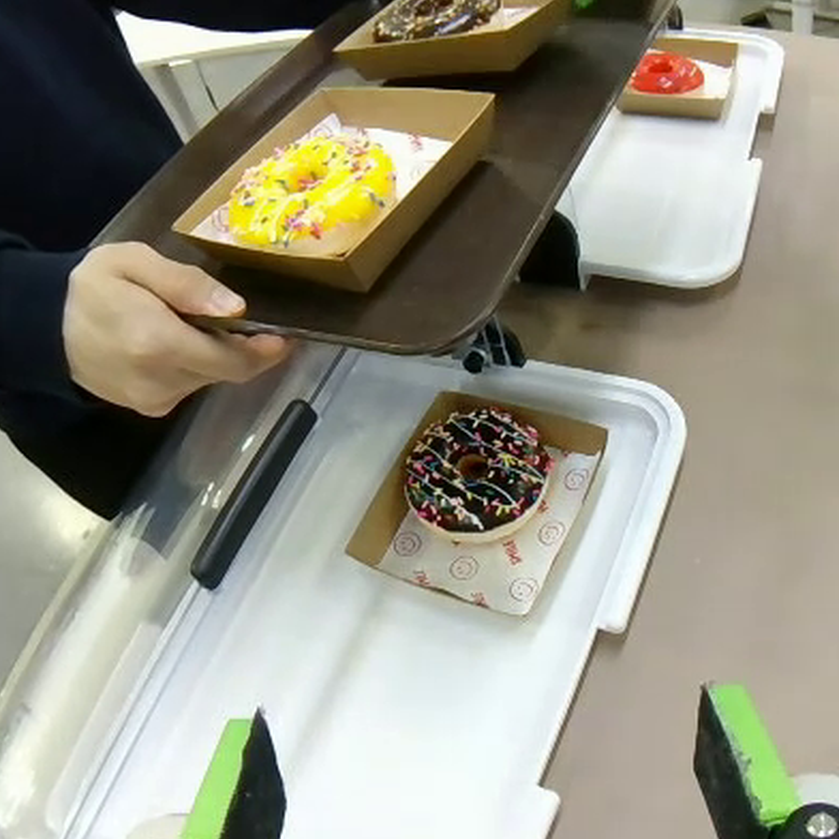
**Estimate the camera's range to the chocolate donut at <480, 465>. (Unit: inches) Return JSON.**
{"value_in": 19.5}

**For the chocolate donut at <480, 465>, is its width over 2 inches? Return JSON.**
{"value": true}

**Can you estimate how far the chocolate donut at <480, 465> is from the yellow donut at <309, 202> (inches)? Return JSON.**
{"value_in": 8.0}

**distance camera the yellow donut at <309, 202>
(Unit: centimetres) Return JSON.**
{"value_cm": 37.0}

